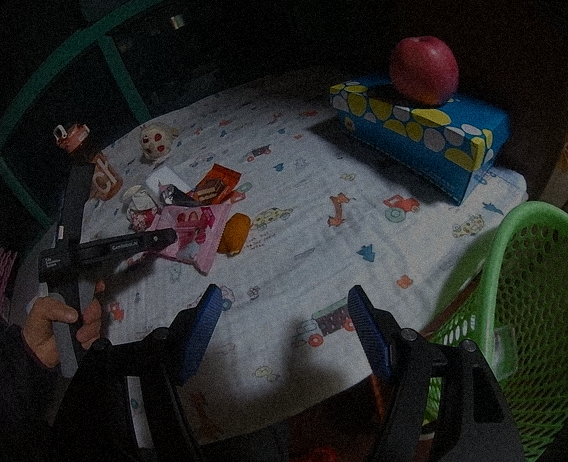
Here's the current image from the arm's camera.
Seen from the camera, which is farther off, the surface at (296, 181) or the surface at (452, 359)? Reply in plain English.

The more distant is the surface at (296, 181).

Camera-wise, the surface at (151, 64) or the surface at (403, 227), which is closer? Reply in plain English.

Looks like the surface at (403, 227).

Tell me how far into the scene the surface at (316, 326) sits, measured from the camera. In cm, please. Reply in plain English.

17.1cm, roughly.

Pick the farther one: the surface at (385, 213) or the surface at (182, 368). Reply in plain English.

The surface at (385, 213), I'd say.

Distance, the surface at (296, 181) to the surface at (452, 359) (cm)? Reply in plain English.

The distance is about 26.2cm.

